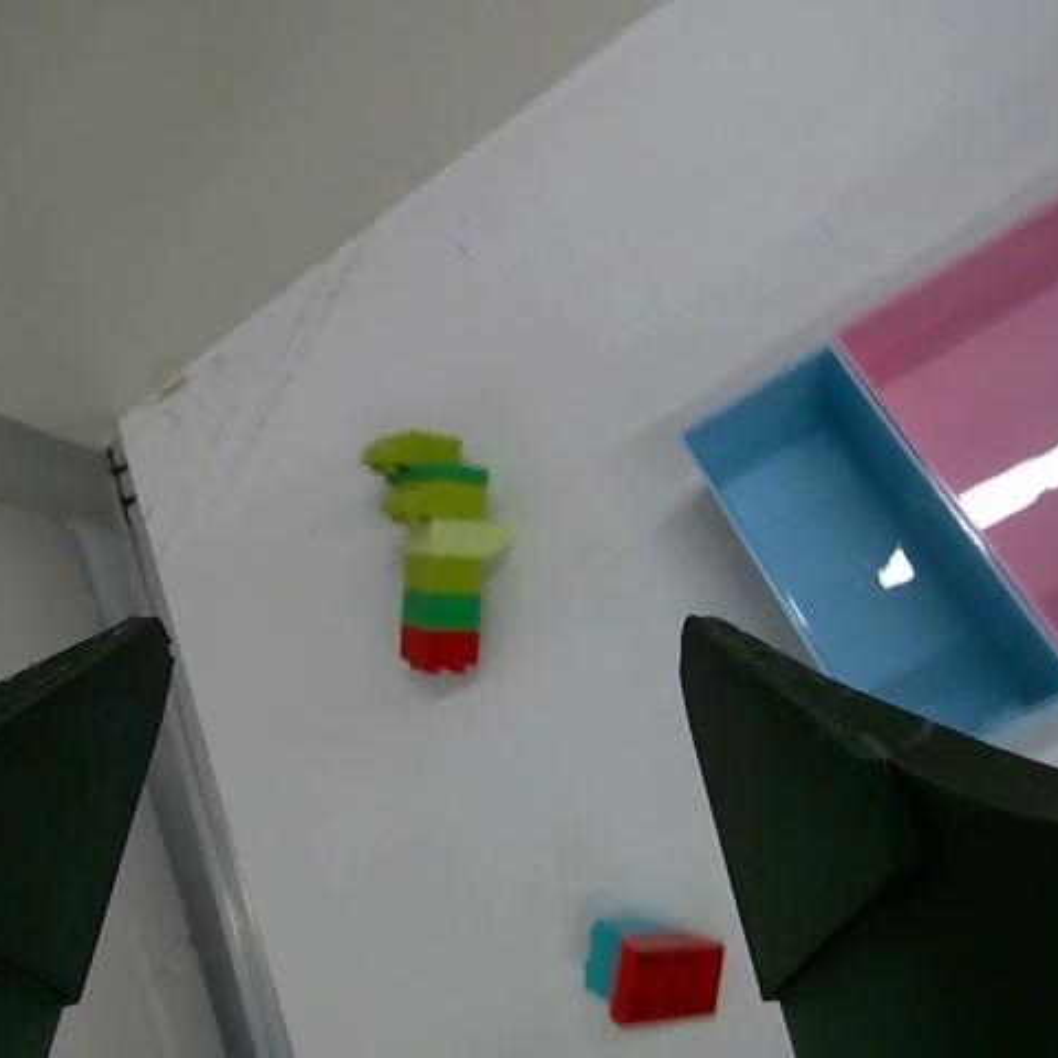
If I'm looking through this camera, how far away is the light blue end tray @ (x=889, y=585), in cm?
Around 39.2 centimetres.

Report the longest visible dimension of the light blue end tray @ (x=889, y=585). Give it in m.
Somewhere around 0.175 metres.

